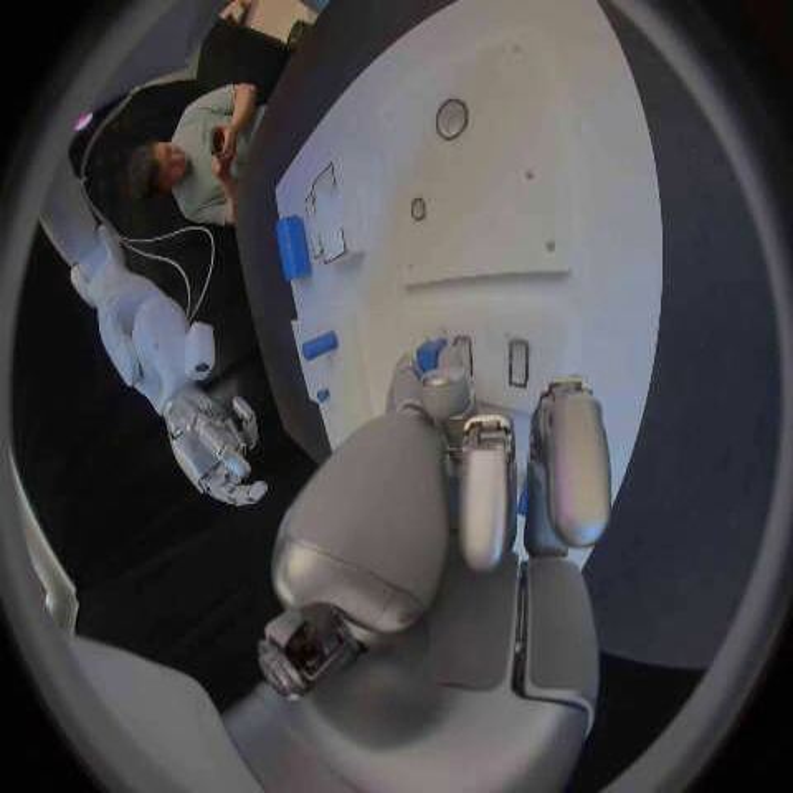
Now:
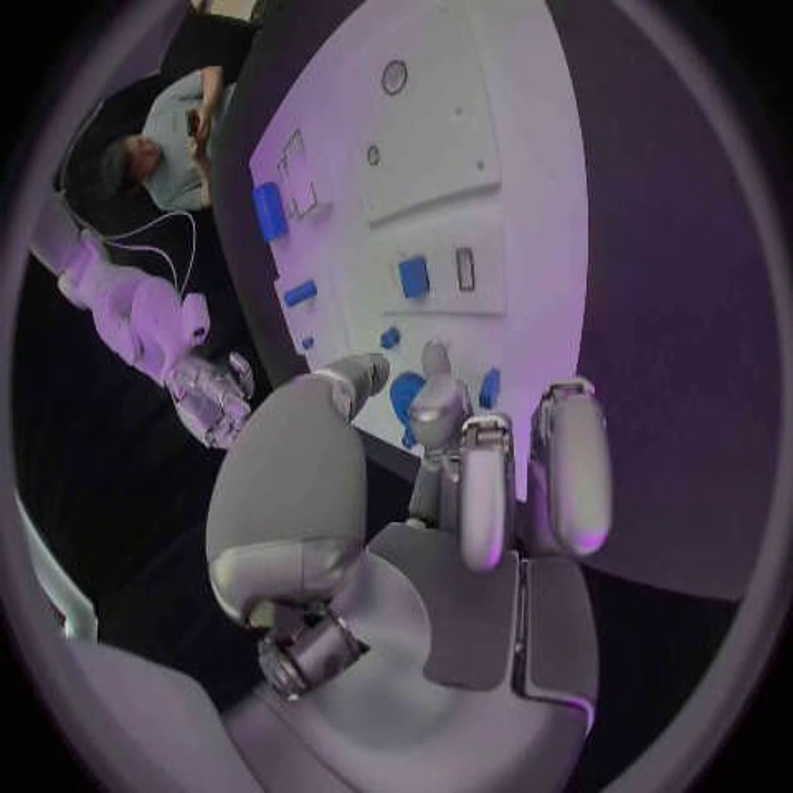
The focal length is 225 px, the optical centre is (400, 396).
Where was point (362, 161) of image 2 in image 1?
[404, 212]
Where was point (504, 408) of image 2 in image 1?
hidden
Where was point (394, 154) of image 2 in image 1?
[444, 211]
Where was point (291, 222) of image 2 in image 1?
[315, 265]
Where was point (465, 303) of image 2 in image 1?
[513, 399]
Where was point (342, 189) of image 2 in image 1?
[377, 240]
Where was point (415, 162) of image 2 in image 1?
[470, 226]
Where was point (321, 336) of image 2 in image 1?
[339, 394]
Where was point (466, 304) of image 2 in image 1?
[515, 401]
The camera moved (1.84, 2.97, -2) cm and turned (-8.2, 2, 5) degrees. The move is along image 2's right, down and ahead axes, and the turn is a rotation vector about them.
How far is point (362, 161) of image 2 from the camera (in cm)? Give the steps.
Same point in image 1: (404, 212)
Lens distortion: too large to triangulate
Estimated depth ≈ 13.7 cm
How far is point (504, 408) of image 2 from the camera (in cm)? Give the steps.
Same point in image 1: hidden, so can't triangulate
Estimated depth ≈ 17.7 cm
